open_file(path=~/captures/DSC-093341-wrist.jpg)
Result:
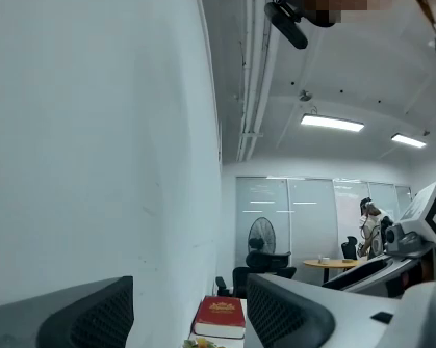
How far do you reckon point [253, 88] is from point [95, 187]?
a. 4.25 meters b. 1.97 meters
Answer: b.
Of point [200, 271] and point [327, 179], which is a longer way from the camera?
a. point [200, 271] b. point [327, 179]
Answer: b.
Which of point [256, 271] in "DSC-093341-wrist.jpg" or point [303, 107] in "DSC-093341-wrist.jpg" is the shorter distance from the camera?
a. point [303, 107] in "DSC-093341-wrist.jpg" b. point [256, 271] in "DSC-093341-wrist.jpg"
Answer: b.
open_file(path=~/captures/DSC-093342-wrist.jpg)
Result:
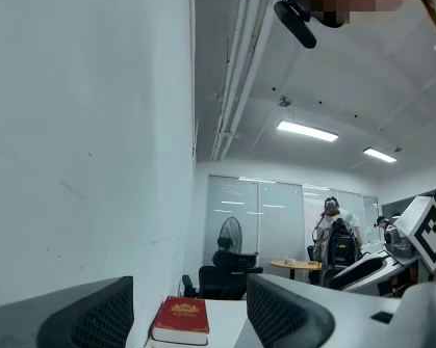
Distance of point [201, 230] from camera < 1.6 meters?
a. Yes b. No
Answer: b.
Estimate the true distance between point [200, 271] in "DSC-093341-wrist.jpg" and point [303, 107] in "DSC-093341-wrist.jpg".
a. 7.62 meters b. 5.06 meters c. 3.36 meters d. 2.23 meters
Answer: c.
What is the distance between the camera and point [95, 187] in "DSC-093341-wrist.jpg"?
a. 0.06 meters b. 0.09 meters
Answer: b.
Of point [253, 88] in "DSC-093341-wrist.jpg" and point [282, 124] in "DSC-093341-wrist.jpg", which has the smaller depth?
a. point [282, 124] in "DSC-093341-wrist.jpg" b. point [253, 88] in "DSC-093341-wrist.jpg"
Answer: b.
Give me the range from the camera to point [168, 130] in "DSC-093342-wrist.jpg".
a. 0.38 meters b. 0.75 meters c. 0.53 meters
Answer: c.
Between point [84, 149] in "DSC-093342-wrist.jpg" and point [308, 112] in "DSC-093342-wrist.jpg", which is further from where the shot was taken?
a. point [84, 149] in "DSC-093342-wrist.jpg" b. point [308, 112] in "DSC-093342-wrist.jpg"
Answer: b.
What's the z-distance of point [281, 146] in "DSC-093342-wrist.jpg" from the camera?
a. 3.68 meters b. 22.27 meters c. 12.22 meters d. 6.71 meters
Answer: a.
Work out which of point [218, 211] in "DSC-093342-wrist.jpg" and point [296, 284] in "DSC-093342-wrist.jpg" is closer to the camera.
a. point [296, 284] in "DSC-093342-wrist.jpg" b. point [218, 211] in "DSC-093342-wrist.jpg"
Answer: a.
